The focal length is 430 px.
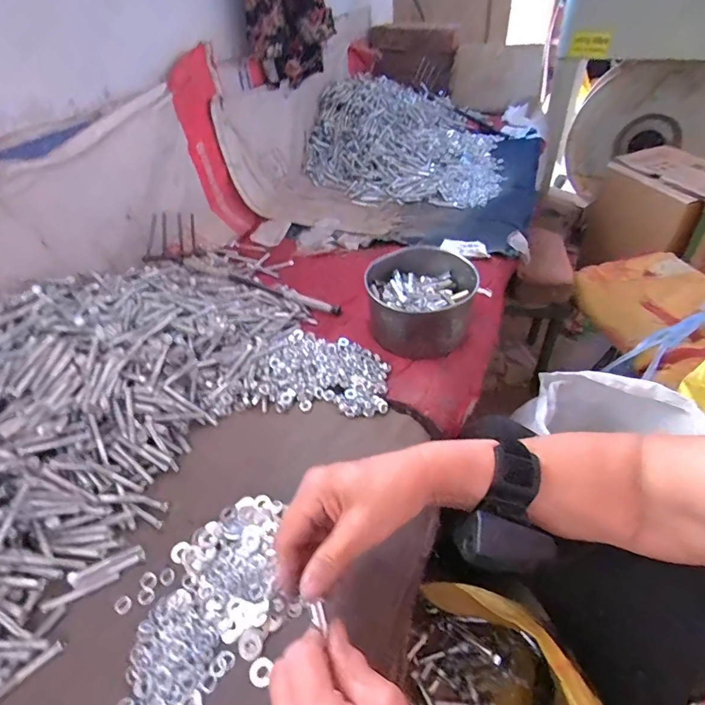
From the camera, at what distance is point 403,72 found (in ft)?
4.136

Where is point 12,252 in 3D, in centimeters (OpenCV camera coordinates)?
(-40.8, -12.0, 52.7)

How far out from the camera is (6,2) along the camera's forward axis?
1.608ft

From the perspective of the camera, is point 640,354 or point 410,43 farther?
point 410,43

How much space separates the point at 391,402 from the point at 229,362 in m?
0.203

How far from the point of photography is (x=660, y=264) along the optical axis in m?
0.973

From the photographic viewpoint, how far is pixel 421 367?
53.3cm

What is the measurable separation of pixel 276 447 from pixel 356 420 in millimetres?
89

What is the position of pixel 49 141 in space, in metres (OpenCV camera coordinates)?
(-0.372, -0.259, 0.542)

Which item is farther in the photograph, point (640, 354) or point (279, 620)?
point (640, 354)

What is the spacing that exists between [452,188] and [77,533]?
2.862 feet

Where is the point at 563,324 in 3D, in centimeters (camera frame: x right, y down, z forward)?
(46.5, -6.1, 93.5)

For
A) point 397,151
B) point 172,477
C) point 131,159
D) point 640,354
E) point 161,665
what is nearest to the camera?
point 161,665

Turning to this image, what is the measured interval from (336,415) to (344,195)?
632 millimetres

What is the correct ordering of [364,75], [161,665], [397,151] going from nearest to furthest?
[161,665], [397,151], [364,75]

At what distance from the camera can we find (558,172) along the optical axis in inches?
68.13

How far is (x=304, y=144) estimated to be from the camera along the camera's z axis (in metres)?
1.030

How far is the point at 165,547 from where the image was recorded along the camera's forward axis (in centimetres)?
38.0

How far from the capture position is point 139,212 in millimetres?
647

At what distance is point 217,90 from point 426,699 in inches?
36.61

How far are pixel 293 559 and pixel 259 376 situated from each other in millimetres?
257

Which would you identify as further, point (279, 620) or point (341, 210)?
point (341, 210)

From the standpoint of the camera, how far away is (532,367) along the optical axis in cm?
118.9
